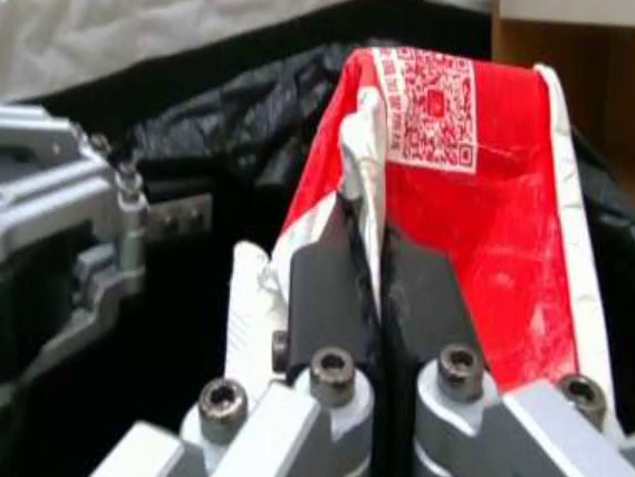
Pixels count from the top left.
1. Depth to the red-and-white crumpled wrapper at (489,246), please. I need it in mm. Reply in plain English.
About 151 mm from the camera.
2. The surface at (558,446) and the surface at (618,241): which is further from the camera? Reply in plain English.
The surface at (618,241) is deeper.
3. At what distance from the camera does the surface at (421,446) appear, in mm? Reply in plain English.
Approximately 93 mm.
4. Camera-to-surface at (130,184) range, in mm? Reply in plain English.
It's roughly 186 mm from the lens.
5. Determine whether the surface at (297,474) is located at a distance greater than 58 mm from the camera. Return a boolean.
True
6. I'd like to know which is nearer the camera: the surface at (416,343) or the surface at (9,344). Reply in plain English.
Pretty sure it's the surface at (416,343).
